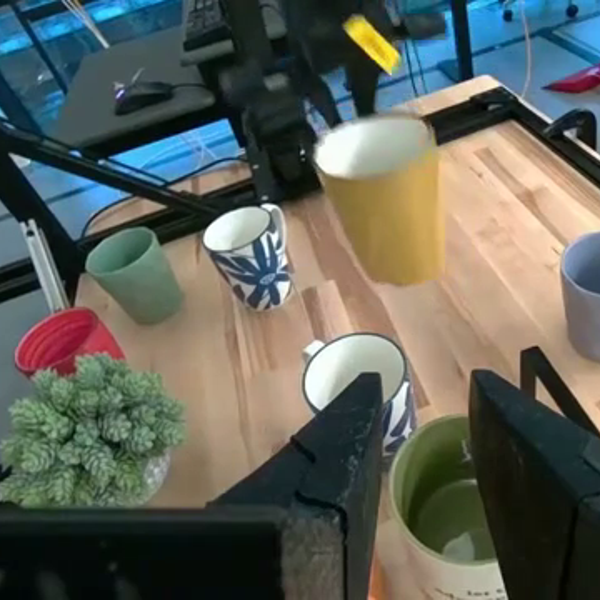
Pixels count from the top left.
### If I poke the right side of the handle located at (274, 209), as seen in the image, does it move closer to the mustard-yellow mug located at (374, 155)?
No.

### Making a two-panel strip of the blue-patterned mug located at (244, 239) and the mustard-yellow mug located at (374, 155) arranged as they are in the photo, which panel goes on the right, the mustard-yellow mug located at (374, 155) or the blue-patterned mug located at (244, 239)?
The mustard-yellow mug.

